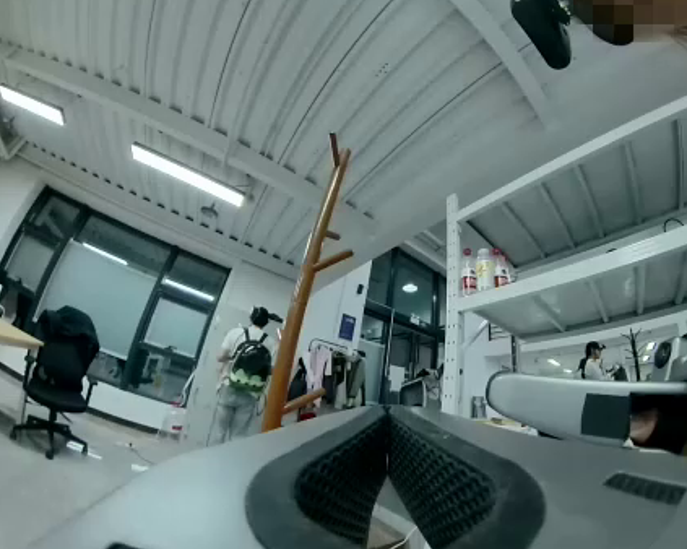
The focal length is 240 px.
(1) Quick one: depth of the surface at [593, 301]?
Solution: 23.4 inches
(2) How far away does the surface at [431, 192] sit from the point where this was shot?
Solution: 86.6 inches
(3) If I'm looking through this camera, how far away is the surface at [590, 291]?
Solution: 21.6 inches
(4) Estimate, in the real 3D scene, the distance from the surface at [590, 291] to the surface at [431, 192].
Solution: 73.0 inches
